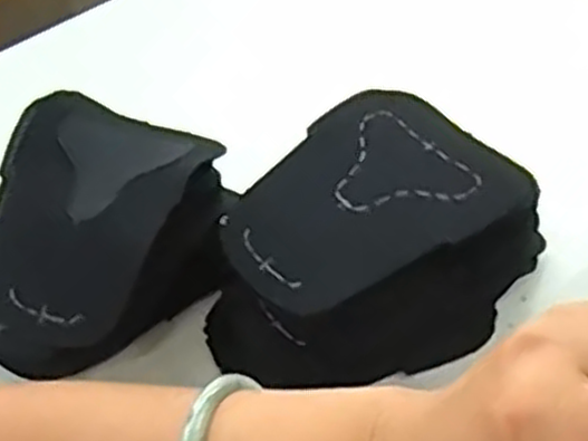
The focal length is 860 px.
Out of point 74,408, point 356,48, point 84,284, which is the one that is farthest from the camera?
point 356,48

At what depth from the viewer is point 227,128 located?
91.1 centimetres

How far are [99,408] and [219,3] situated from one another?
56.9 cm

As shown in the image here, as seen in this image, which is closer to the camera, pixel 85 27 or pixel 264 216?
pixel 264 216

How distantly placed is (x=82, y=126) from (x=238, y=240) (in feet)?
0.34

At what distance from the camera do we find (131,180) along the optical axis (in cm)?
41.8

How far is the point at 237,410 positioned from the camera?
0.992 feet

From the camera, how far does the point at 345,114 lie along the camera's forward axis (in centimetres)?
44.5

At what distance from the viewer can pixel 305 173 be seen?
16.68 inches

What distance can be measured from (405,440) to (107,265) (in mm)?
189

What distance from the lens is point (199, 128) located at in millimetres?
894

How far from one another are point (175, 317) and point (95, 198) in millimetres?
84

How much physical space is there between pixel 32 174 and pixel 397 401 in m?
0.24

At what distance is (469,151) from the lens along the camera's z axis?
0.44 metres

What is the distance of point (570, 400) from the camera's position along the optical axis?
20.2 cm

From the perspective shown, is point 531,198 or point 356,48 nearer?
point 531,198

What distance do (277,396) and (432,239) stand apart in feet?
0.41

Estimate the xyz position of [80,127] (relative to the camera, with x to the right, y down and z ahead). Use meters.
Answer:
(-0.108, -0.047, 0.431)

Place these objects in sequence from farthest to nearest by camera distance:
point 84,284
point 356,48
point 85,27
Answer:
point 356,48 > point 85,27 > point 84,284

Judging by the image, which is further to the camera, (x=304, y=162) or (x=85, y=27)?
(x=85, y=27)

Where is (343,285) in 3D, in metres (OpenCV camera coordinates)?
(0.022, 0.029, 0.384)

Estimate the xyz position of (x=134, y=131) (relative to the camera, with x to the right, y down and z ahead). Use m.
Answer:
(-0.083, -0.046, 0.442)

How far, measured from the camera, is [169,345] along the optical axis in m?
0.45
